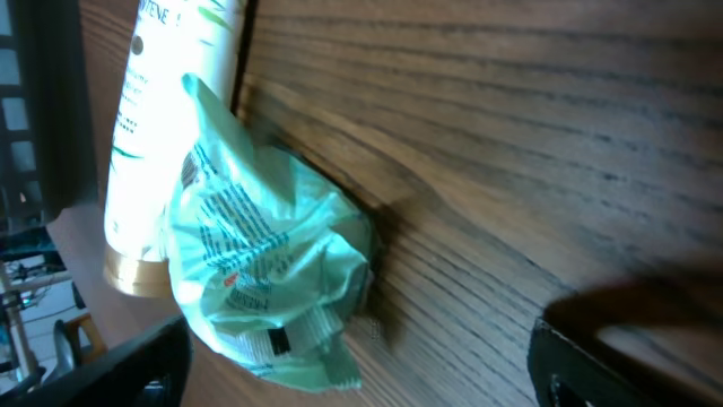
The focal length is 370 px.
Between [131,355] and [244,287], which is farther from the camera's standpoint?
[244,287]

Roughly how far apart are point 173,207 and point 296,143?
54mm

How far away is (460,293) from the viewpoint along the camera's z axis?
0.371 feet

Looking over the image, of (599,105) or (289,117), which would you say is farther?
(289,117)

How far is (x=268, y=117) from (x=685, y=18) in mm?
138

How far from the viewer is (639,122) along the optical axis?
0.253 feet

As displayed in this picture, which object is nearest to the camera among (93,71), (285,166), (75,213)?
(285,166)

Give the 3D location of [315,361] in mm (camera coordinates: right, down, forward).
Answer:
(-13, 50, 115)

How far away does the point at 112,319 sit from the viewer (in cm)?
42.2

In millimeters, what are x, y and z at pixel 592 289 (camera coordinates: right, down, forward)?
(57, 21, 89)

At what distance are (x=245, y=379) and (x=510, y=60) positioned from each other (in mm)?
220

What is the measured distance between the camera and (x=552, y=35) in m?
0.085

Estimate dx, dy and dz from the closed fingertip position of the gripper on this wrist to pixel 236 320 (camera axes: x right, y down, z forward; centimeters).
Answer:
(-3.5, -0.1, 1.0)

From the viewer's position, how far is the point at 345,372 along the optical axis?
122 mm

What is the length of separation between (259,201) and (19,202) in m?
0.338

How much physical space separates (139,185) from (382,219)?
0.407 ft

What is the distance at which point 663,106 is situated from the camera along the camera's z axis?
0.074 metres

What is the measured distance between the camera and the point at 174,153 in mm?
170

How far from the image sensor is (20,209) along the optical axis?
0.327 meters

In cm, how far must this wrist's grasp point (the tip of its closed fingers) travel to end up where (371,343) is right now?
5.3

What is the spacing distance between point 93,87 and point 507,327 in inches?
14.84

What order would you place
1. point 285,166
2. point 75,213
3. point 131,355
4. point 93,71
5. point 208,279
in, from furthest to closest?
point 75,213, point 93,71, point 285,166, point 208,279, point 131,355

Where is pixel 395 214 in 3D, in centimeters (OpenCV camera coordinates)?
(1.3, 0.4, 12.5)

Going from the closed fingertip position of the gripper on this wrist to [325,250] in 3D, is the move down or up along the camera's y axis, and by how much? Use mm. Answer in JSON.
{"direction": "up", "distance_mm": 19}

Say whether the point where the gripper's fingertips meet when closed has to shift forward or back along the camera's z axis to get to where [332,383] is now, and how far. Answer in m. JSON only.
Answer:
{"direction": "forward", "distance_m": 0.023}

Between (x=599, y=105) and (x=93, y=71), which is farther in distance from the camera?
(x=93, y=71)

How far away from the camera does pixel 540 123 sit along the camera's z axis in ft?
0.295
